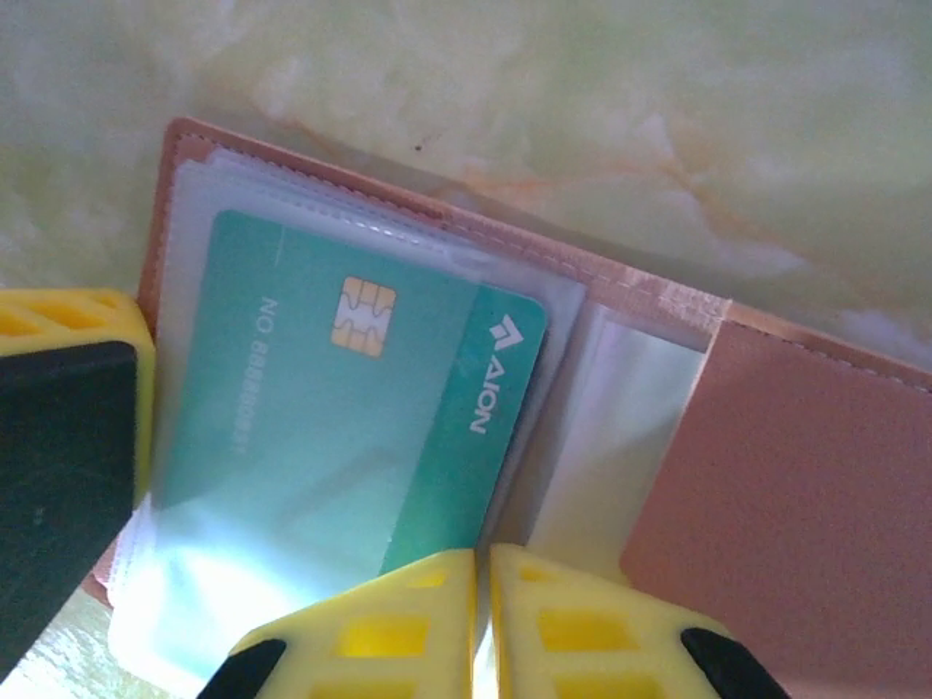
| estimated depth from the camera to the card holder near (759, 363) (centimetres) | 8 |
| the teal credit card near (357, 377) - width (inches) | 2 |
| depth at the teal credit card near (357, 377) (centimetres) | 9 |
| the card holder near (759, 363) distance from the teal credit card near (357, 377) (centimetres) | 6 |
